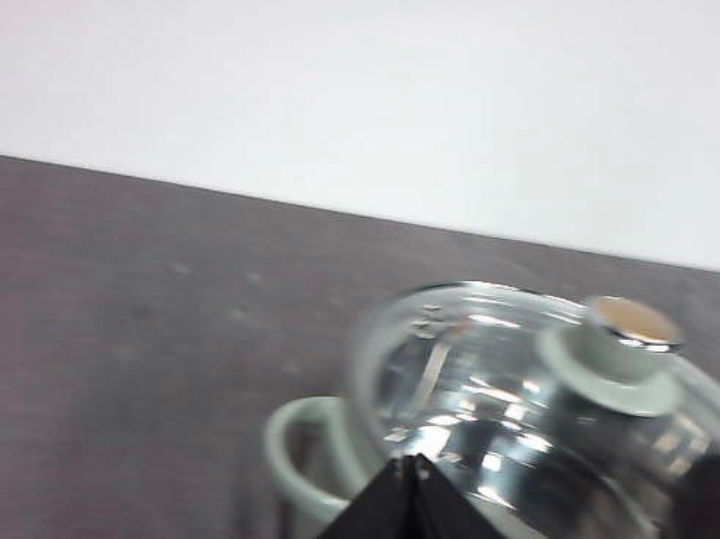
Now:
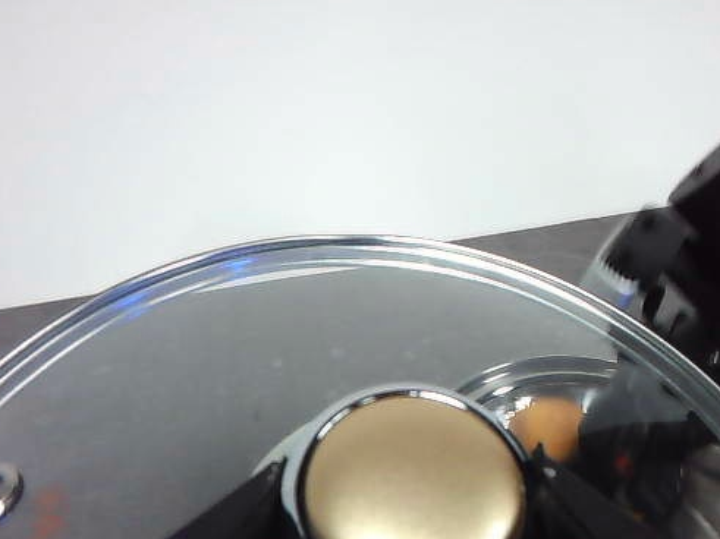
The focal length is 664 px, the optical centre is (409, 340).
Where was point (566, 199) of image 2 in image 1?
[527, 207]
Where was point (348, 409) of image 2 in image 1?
moved
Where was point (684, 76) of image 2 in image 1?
[669, 119]
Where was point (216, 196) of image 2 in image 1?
[162, 68]
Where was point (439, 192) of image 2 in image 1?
[406, 153]
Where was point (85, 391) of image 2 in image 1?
out of view
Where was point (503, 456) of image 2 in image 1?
moved
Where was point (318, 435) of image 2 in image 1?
moved
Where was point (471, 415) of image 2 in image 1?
moved
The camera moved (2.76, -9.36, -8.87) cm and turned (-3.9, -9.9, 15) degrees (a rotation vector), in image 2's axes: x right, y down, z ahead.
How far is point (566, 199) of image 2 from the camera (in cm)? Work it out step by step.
In image 1: (527, 207)
Lens distortion: small
Without the rotation = (527, 207) rotated by (3.9, 9.9, -15) degrees = (604, 110)
Disparity in y = 110 - 199 = -89 px
Pixels from centre = 110 - 340 = -230 px
Depth = (focal length × move down - pixels from centre × move ahead) / disparity = (664 × (-9.36) - (-230) × (-8.87)) / (-89) = (-6215.04 - 2040.1) / (-89) = -8255.14 / (-89) = 92.8 cm
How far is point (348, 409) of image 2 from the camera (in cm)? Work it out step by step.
In image 1: it moved, so can't triangulate
Depth ≈ 11.9 cm
